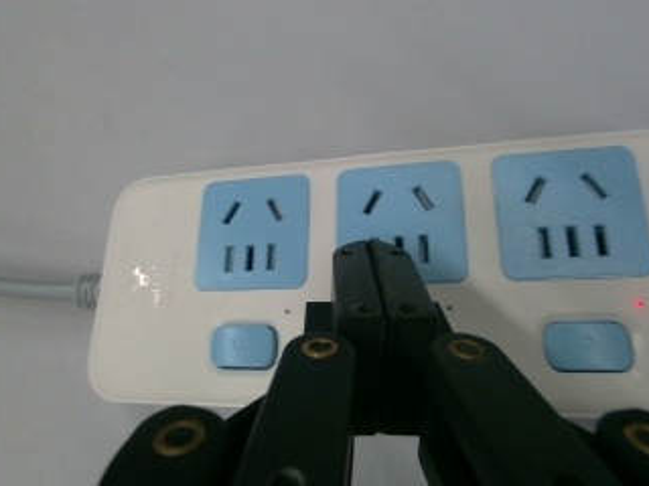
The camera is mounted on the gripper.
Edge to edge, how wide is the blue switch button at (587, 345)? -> approx. 0.011 meters
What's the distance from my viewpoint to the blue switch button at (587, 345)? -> approx. 0.100 meters
